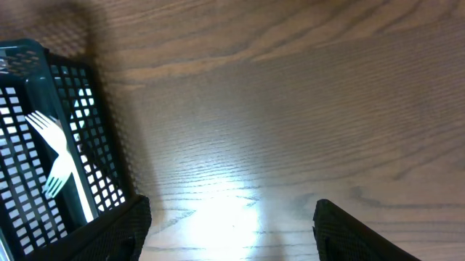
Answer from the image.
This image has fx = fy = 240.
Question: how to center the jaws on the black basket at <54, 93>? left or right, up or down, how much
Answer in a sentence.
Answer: To aim the arm at the black basket at <54, 93>, jog it 174 mm left and 8 mm up.

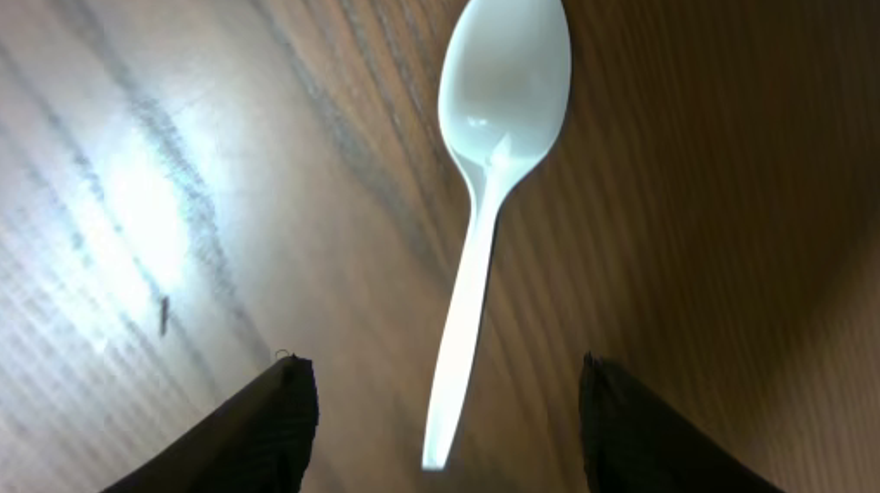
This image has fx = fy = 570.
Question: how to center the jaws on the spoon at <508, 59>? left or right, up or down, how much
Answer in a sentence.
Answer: To aim the arm at the spoon, jog it 20 mm right and 35 mm up.

